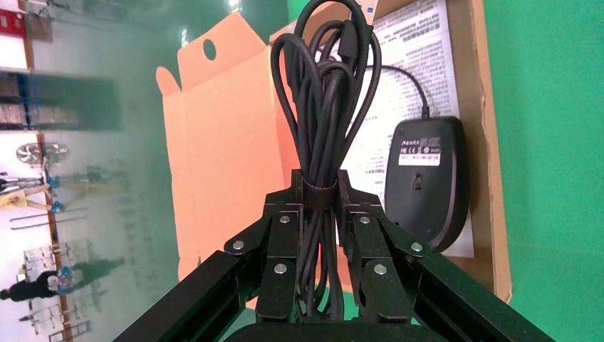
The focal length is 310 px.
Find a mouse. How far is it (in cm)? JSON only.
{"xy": [426, 182], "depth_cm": 22.0}
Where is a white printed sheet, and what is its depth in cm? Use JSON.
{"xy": [421, 50], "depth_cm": 23.7}
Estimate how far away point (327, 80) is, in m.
0.138
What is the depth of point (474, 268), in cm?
22.7
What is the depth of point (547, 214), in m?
0.200
